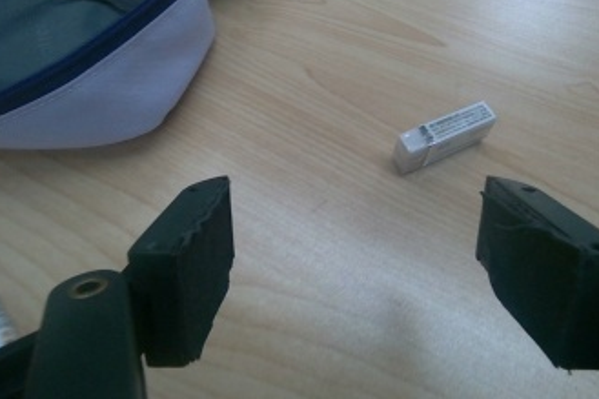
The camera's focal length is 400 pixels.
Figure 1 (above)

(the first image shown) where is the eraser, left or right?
Right
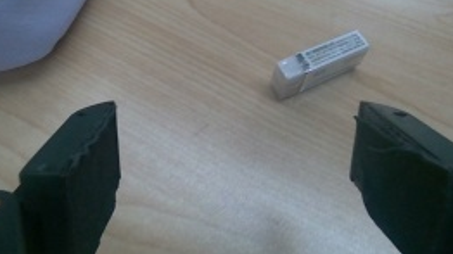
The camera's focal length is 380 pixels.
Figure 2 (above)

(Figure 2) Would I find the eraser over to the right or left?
Right
